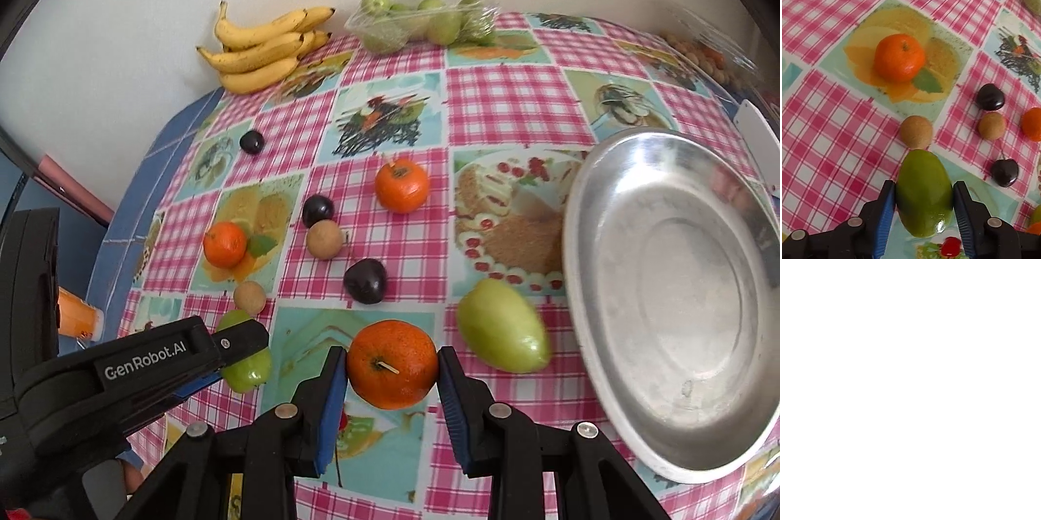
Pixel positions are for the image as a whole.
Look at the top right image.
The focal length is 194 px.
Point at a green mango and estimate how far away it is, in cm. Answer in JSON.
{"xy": [924, 193], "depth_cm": 10.5}
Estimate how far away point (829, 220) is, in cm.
12.4
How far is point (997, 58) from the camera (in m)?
0.20
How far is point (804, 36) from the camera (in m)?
0.14
